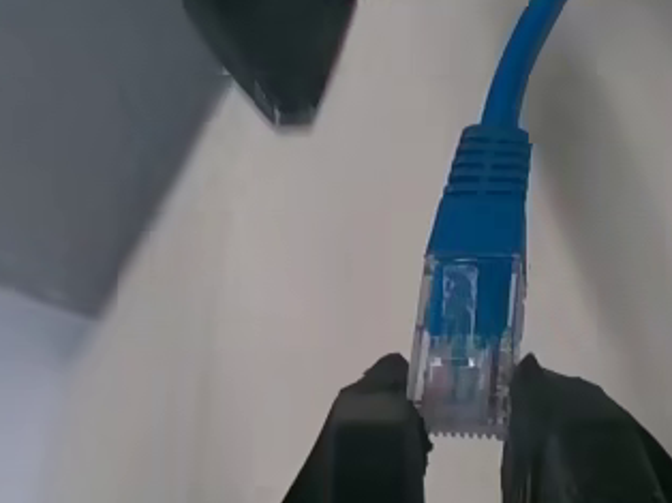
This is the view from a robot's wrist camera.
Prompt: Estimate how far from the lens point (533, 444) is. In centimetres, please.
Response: roughly 7.8 centimetres

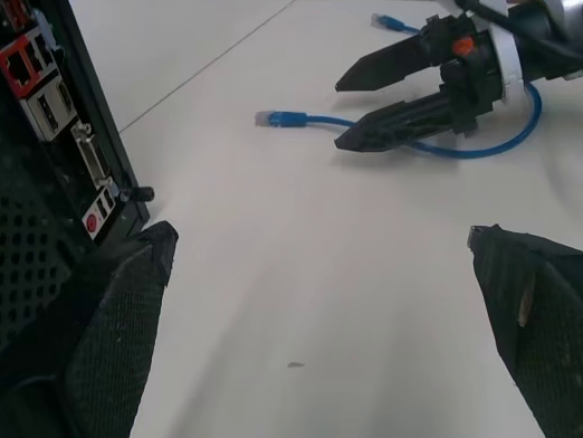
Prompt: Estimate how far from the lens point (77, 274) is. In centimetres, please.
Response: roughly 7.3 centimetres

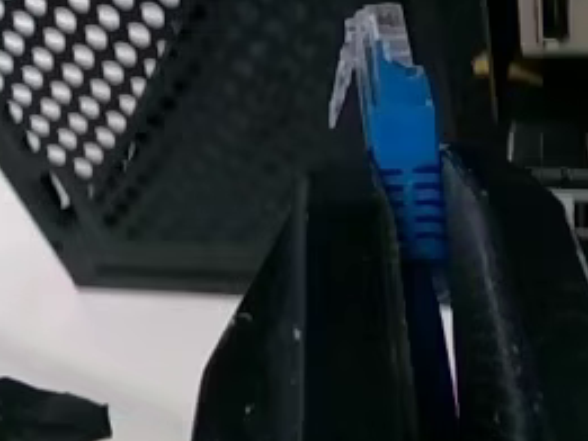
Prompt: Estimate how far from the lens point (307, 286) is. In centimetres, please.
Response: roughly 7.0 centimetres

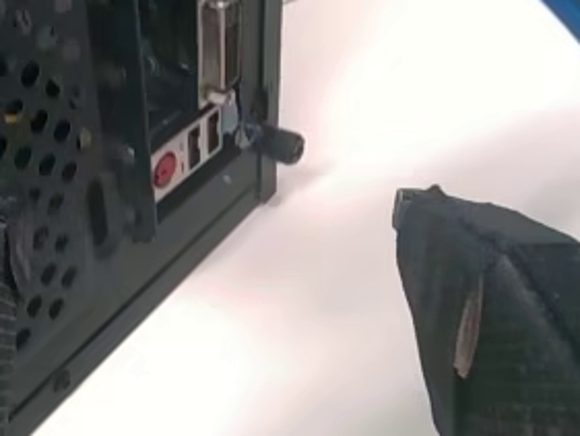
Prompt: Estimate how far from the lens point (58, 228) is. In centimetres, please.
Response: roughly 16.8 centimetres

